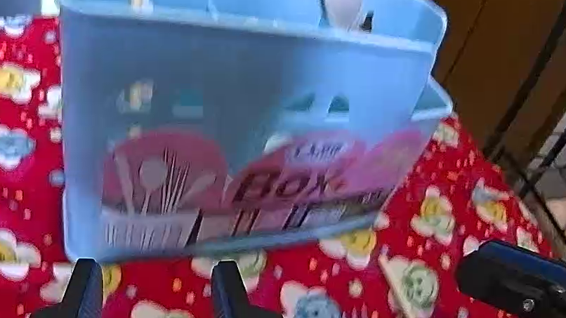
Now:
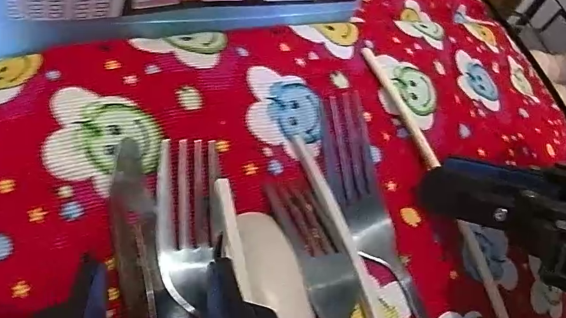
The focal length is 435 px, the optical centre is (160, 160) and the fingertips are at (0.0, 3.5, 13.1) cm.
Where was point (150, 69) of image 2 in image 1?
[206, 289]
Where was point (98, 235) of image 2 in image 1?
out of view
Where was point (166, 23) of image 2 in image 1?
[220, 246]
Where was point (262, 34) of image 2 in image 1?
[296, 253]
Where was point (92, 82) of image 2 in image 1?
[161, 299]
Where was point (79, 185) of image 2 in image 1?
out of view
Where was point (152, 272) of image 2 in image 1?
out of view
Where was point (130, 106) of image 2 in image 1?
out of view
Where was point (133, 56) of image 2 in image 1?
[194, 276]
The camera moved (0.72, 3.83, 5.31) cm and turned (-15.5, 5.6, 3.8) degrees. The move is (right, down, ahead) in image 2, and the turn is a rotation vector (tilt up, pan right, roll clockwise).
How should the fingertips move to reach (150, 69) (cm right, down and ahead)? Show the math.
In image 1: (206, 289)
Lens distortion: too large to triangulate
Depth ≈ 15.3 cm
Right of the camera = (x − centre x) × depth / focal length = (150 − 160) × 15.3 / 435 = -0.4 cm
Down from the camera = (y − centre y) × depth / focal length = (69 − 160) × 15.3 / 435 = -3.2 cm
Offset = (right, down, depth) − fingertips = (-0.4, -3.2, 15.3) − (0.0, 3.5, 13.1) = (-0.4, -6.7, 2.2) cm
Between the fingers? no
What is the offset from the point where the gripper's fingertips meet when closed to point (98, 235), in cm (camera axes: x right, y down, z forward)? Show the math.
In image 1: out of view, so can't triangulate
Depth ≈ 13.1 cm
Right of the camera = (x − centre x) × depth / focal length = (98 − 160) × 13.1 / 435 = -1.9 cm
Down from the camera = (y − centre y) × depth / focal length = (235 − 160) × 13.1 / 435 = 2.3 cm
Offset = (right, down, depth) − fingertips = (-1.9, 2.3, 13.1) − (0.0, 3.5, 13.1) = (-1.9, -1.2, 0.0) cm
Between the fingers? maybe
